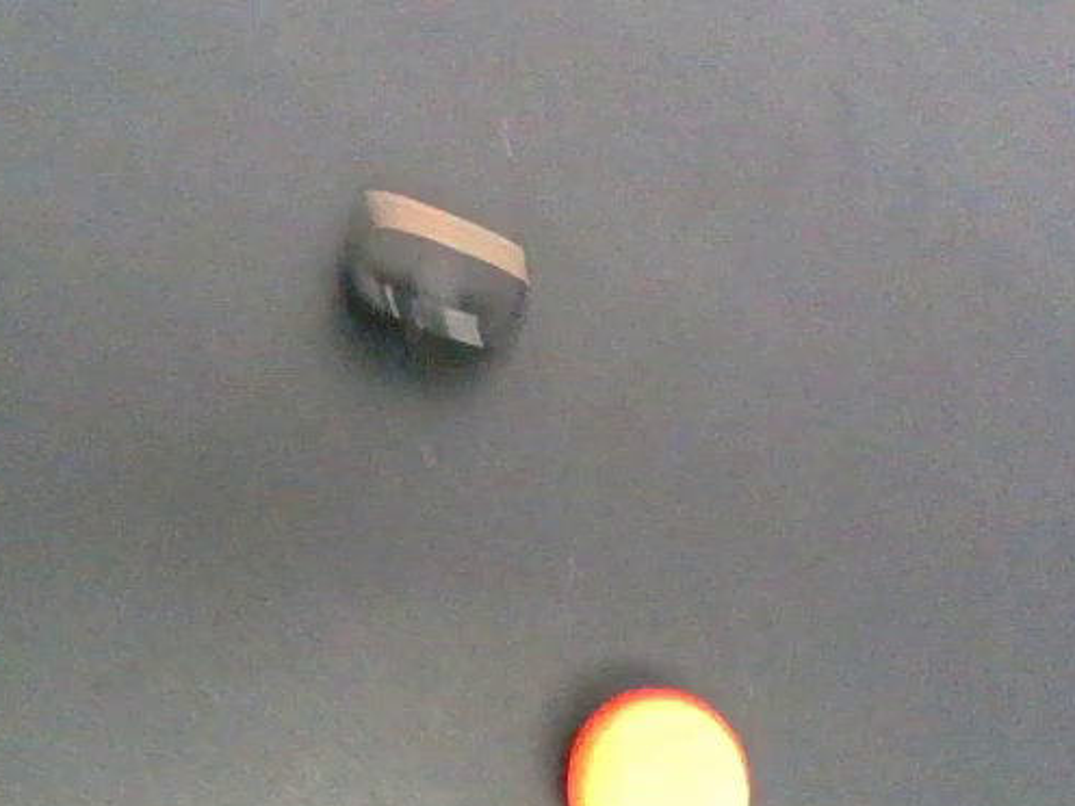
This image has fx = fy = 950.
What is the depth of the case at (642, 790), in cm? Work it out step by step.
Physical size ≈ 4.8 cm
Edge pixels: (564, 790), (750, 790)
Apparent size = 750 − 564 = 186 px
Depth = focal length × physical size / apparent size = 950 × 4.8 / 186 = 24.5 cm
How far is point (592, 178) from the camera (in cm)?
29.6
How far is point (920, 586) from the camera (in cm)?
29.2
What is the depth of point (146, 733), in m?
0.216
